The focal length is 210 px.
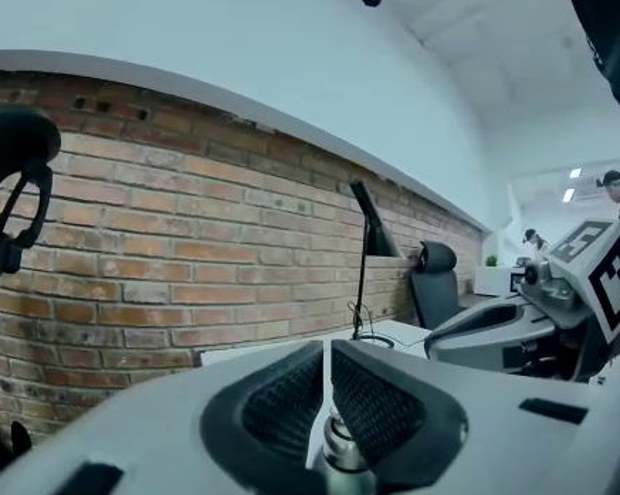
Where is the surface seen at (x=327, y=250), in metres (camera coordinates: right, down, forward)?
(0.064, 0.011, 0.801)

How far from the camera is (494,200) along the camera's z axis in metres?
2.007

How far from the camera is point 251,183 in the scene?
0.638 meters

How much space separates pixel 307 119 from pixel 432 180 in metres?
0.808

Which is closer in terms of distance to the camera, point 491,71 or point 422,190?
point 422,190

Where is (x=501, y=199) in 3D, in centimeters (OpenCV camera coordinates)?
(228.9, -56.7, 196.4)

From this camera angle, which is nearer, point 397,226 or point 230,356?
point 230,356

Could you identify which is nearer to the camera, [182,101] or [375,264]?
[182,101]

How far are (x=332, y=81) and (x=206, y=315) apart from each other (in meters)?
0.871

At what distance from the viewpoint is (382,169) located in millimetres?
854

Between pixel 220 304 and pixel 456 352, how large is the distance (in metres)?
0.589

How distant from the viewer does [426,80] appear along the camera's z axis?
1104 mm

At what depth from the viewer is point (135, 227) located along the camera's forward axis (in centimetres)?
46.4

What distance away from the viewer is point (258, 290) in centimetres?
65.1

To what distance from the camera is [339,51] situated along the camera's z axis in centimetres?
66.3

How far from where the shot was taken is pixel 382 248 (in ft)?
2.032

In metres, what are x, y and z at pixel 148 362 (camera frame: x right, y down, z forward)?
(-0.435, 0.308, 0.466)

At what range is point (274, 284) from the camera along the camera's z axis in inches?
26.84

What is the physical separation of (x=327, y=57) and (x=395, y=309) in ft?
3.907

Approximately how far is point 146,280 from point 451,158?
1745mm

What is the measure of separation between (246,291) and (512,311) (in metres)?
0.619

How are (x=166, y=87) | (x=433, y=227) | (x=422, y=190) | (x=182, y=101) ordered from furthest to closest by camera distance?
(x=433, y=227) > (x=422, y=190) > (x=182, y=101) > (x=166, y=87)

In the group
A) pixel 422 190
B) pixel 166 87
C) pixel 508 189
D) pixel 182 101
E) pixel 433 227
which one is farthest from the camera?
pixel 508 189
